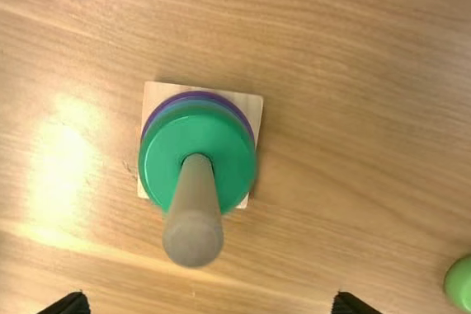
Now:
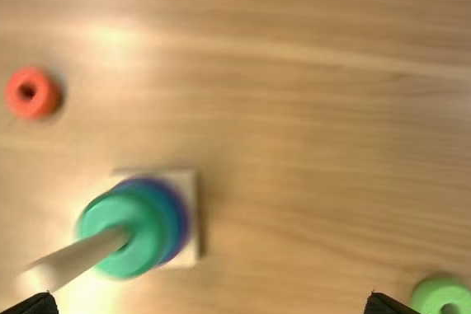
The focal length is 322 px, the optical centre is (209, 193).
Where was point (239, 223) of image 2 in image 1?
[297, 168]
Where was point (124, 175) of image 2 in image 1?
[177, 86]
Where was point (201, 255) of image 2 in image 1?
[250, 197]
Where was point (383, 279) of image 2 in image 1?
[428, 249]
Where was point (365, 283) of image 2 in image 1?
[409, 251]
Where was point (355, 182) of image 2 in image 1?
[435, 142]
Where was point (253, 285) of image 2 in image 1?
[296, 237]
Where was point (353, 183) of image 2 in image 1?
[433, 142]
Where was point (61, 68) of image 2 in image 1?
out of view
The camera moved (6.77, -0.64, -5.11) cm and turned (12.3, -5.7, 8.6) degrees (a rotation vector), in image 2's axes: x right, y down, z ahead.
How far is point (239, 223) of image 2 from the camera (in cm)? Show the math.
Same point in image 1: (297, 168)
Lens distortion: small
With the camera's turn undone = (297, 168) rotated by (-12.3, 5.7, -8.6) degrees = (333, 222)
Shift in x = 333 - 239 = 94 px
Pixels from centre = 333 - 209 = 124 px
Depth = (focal length × move right - pixels from centre × move ahead) / shift = (322 × 6.77 - 124 × (-5.11)) / 94 = (2179.94 - (-633.64)) / 94 = 2813.58 / 94 = 29.9 cm
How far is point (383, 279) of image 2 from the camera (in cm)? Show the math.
Same point in image 1: (428, 249)
Lens distortion: small
With the camera's turn undone = (428, 249) rotated by (-12.3, 5.7, -8.6) degrees = (505, 290)
Shift in x = 505 - 383 = 122 px
Pixels from centre = 505 - 209 = 296 px
Depth = (focal length × move right - pixels from centre × move ahead) / shift = (322 × 6.77 - 296 × (-5.11)) / 122 = (2179.94 - (-1512.56)) / 122 = 3692.5 / 122 = 30.3 cm
